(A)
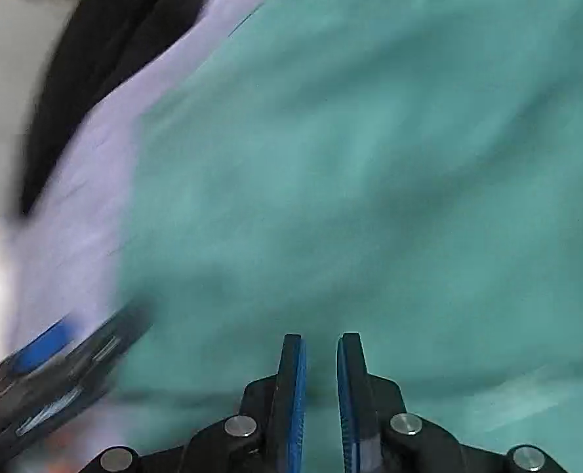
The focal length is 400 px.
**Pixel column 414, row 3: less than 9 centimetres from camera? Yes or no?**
No.

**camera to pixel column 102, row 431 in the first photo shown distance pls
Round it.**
25 centimetres.

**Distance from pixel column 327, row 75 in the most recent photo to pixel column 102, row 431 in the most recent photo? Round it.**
28 centimetres.

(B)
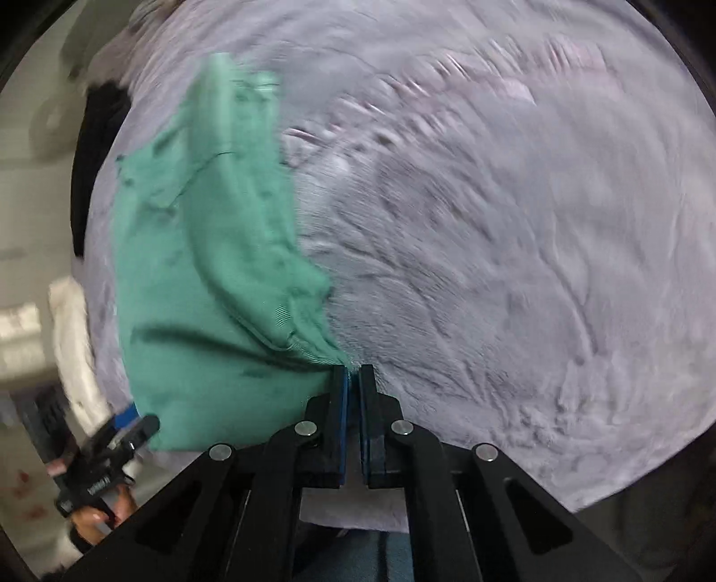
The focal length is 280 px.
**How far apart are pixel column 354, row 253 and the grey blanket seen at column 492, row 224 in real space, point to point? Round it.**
6 centimetres.

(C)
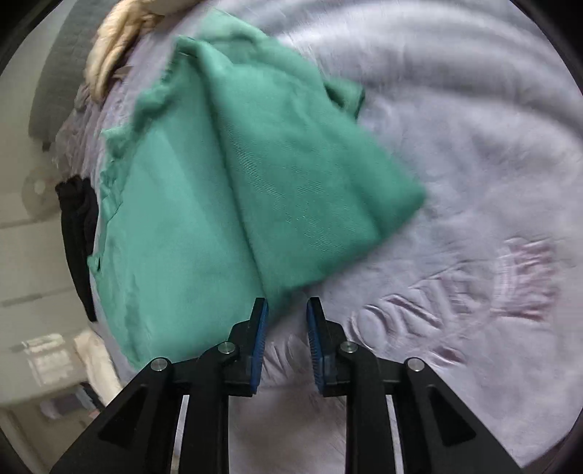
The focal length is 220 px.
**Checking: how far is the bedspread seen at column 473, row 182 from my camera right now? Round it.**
8 centimetres.

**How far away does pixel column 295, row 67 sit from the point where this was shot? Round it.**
11 centimetres.

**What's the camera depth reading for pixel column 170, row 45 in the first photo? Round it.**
35 centimetres.

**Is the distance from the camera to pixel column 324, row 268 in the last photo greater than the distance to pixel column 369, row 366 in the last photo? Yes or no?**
Yes.

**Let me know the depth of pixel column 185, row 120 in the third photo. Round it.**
16 centimetres.

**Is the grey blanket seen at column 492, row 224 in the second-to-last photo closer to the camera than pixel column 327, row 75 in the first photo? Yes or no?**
Yes.

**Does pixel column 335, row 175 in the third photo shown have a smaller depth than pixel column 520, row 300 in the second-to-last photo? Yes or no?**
No.

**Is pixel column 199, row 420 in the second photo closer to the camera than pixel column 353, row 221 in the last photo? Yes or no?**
No.

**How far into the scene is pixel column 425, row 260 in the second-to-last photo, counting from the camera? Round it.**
10 centimetres.

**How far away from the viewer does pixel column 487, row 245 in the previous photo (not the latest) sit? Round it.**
9 centimetres.

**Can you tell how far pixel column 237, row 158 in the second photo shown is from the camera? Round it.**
12 centimetres.

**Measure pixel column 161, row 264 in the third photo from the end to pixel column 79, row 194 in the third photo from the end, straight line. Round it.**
17 centimetres.

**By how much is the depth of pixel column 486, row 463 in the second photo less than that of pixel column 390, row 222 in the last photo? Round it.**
4 centimetres.

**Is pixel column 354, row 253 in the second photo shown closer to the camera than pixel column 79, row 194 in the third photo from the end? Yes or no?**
Yes.

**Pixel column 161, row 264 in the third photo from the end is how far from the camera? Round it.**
25 centimetres.

